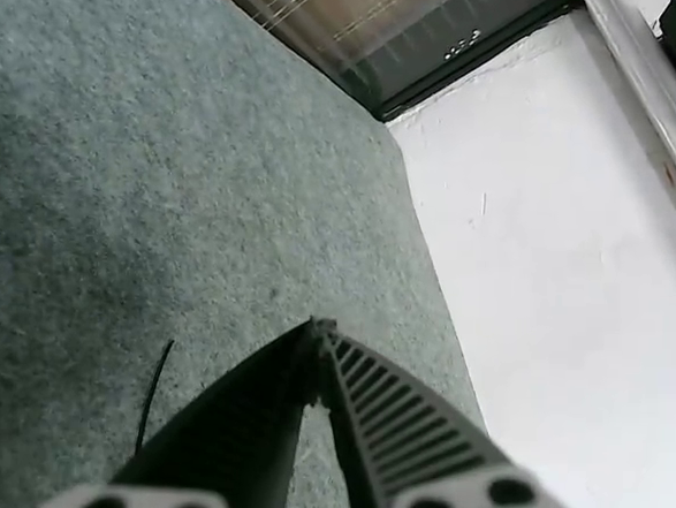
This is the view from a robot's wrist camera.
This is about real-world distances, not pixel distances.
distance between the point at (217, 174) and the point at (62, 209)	11 centimetres.
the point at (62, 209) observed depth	21 centimetres.
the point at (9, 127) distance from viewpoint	21 centimetres.
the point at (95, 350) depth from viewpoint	20 centimetres.
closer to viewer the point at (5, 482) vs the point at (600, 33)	The point at (5, 482).
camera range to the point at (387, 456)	9 centimetres.
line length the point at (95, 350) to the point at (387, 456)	15 centimetres.
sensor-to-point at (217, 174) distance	31 centimetres.
